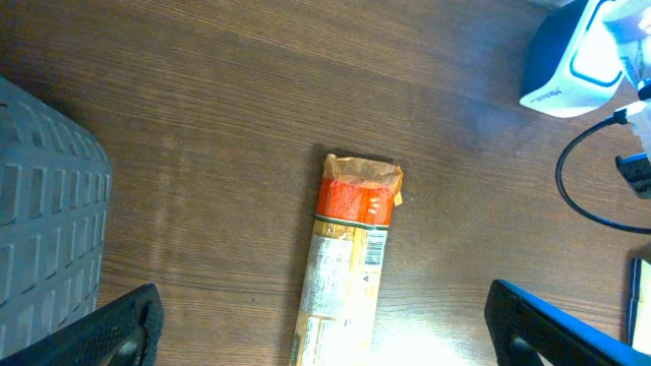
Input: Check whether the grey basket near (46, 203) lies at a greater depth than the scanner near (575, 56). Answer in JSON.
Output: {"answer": false}
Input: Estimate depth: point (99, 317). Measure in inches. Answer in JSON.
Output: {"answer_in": 3.0}
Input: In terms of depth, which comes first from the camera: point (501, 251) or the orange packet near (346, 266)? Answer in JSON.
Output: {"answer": "orange packet near (346, 266)"}
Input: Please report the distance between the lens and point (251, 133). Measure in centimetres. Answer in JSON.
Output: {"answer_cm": 35.4}
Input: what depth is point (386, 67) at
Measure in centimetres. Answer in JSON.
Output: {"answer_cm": 38.9}
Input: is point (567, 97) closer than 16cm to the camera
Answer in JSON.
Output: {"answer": false}
